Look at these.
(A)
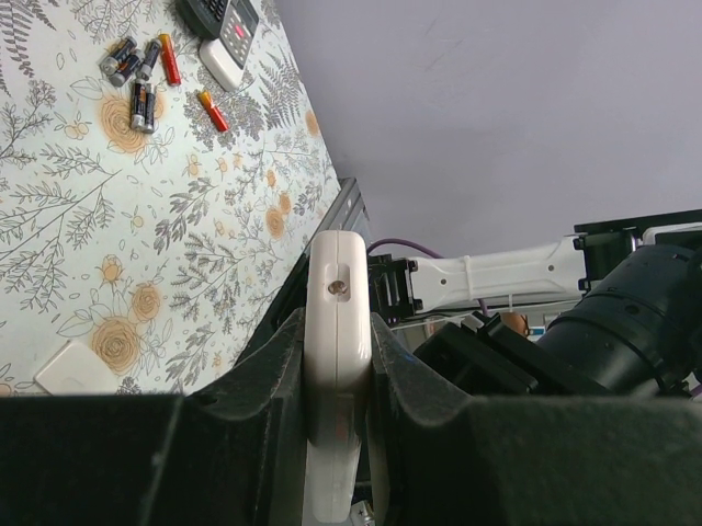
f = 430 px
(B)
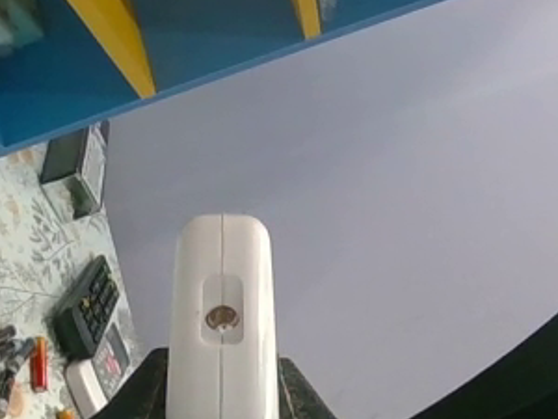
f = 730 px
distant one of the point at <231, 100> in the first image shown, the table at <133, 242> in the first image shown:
point at <231, 100> in the first image shown
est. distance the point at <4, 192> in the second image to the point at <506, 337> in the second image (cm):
54.9
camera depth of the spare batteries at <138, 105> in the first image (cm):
34.3
